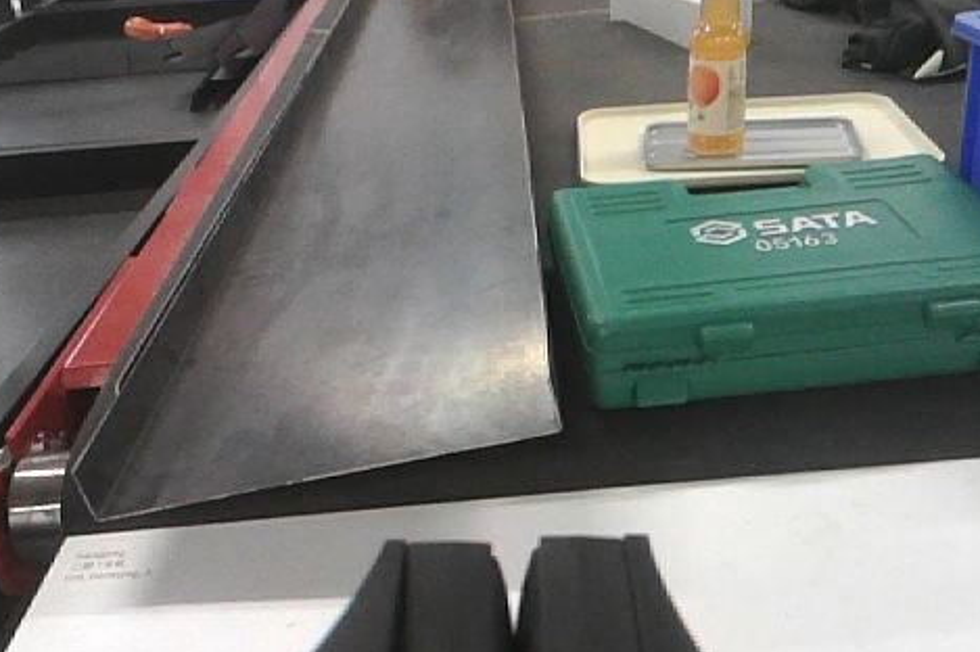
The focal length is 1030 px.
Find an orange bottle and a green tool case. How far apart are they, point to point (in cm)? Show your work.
Orange bottle: at (719, 40), depth ≈ 107.4 cm
Green tool case: at (874, 270), depth ≈ 71.8 cm
Difference in the image plane ≈ 26.9 cm
Depth difference = 107.4 − 71.8 = 35.6 cm
Straight-line distance = √(difference in the image plane² + depth difference²) = √(26.9² + 35.6²) = 44.6 cm
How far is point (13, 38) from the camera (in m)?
2.370
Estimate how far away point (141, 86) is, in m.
2.052
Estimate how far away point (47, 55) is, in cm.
217.3
